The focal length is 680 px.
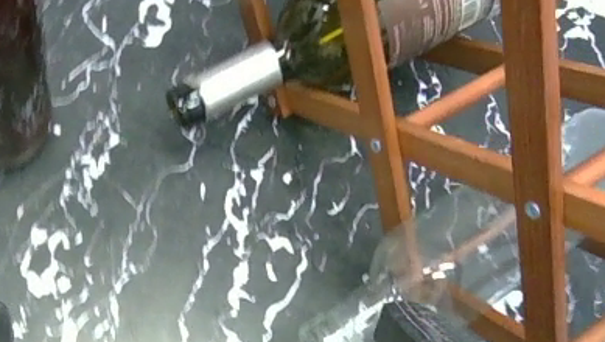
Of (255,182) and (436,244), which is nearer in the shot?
(436,244)

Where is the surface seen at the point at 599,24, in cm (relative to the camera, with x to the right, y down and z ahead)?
(24.6, -12.1, 60.5)

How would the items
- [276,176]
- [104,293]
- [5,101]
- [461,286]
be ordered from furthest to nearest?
[276,176]
[104,293]
[461,286]
[5,101]

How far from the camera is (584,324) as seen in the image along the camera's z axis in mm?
480

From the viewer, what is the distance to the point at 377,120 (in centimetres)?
38.0

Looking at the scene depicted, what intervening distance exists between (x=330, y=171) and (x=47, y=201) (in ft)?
0.625

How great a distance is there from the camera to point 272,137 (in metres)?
0.472

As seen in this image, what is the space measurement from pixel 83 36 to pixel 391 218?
0.797ft

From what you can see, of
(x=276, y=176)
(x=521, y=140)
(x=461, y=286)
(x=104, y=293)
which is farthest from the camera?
(x=276, y=176)

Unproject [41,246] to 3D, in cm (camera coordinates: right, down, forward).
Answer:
(-16.0, 4.6, 39.5)

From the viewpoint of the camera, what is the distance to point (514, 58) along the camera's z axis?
0.287 metres

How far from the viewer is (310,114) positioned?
450 millimetres

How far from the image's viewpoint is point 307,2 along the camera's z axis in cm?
42.3

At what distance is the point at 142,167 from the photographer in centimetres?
43.5

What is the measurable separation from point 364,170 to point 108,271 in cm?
19.1

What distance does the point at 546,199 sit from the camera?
1.001ft

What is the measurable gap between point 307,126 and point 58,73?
174 millimetres

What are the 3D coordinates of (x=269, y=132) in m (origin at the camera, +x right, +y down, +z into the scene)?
(-0.024, -0.026, 0.473)

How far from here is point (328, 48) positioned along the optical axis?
0.427 meters

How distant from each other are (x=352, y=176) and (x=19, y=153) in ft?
0.725

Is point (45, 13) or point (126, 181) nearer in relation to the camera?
point (126, 181)

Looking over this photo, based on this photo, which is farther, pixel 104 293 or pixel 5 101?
pixel 104 293

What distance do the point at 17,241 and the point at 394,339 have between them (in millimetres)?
319
